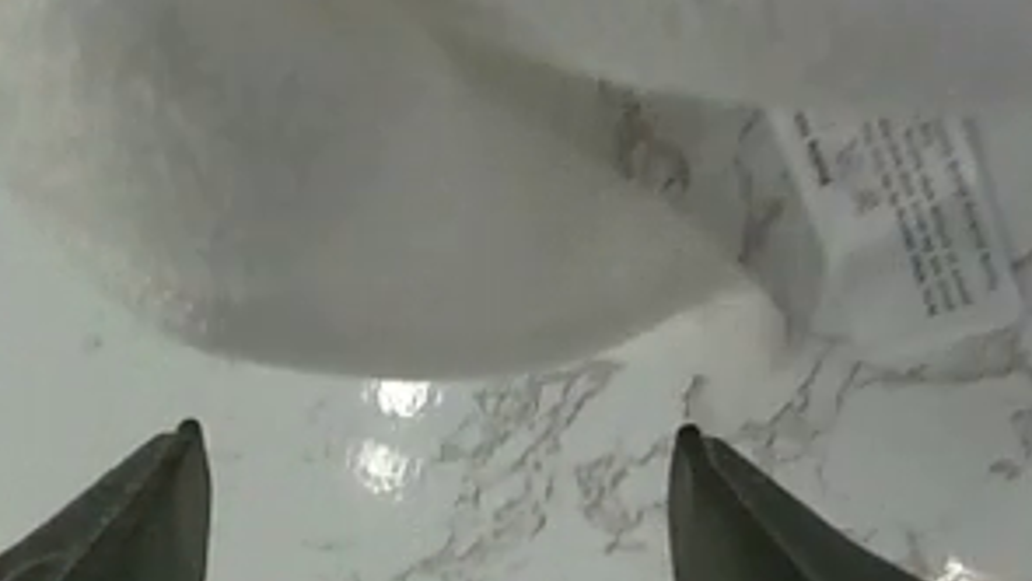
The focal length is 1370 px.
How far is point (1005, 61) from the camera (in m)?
0.155
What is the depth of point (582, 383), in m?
0.237
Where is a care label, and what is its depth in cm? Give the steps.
Position in the image: (921, 278)
Opposite edges: (825, 240), (989, 194)
Span in the image = sqrt((989 - 825)^2 + (240 - 194)^2) = 170 px
Real span ≈ 2.6 cm
Depth = focal length * real span / span in the image = 1370 * 2.6 / 170 = 21.0 cm
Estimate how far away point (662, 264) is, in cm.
22.0
